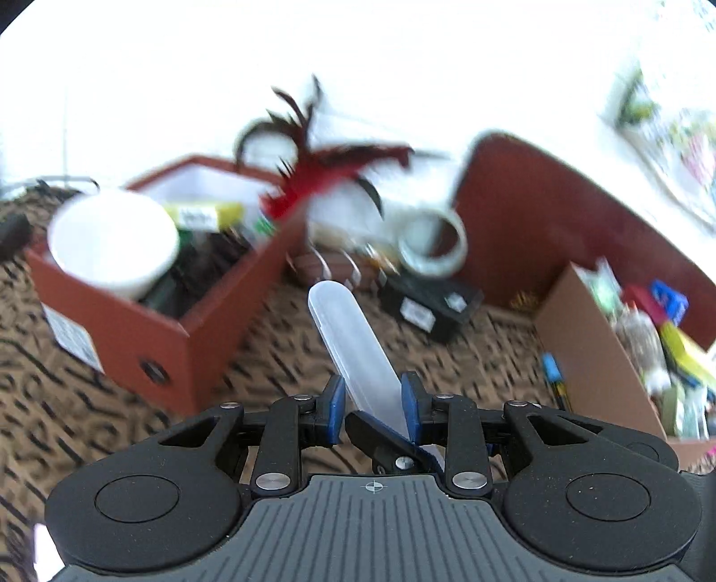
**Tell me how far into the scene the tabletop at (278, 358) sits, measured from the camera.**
12.0in

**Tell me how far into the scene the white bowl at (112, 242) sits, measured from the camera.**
9.2in

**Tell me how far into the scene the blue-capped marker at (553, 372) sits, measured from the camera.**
15.7in

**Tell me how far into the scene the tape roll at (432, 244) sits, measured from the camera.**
18.0in

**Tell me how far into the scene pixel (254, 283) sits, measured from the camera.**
10.8in

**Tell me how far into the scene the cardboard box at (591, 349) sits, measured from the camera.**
13.9in

